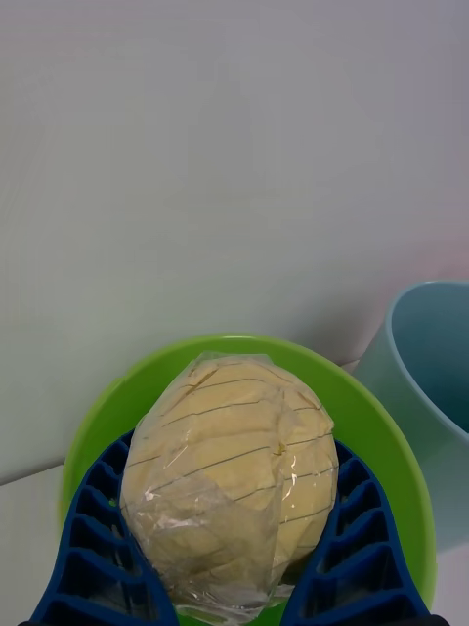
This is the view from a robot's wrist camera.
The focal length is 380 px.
i need the depth for the surface at <418, 579>
A: 50 cm B: 89 cm C: 15 cm D: 28 cm
C: 15 cm

how far away is the surface at <190, 524> from the camera in this shot
A: 4 cm B: 8 cm
B: 8 cm

How far away does the surface at <411, 404> sit from the point where this was shot?
A: 22 cm B: 45 cm
A: 22 cm

Does the surface at <426, 368> lie beyond 20 cm of the camera?
A: No B: Yes
B: Yes

How far does the camera sit from the surface at <215, 122>?
A: 50 cm B: 23 cm C: 11 cm
B: 23 cm

does the surface at <145, 33> exceed 40 cm in distance from the camera
A: Yes B: No
B: No

